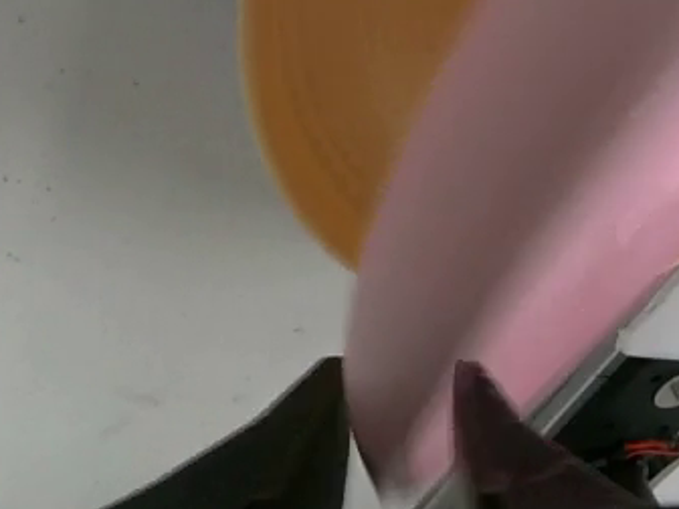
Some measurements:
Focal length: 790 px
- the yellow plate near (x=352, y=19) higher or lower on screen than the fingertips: higher
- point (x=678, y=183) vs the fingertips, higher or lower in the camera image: higher
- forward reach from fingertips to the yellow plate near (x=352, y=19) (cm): 9.2
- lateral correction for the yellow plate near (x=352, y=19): left
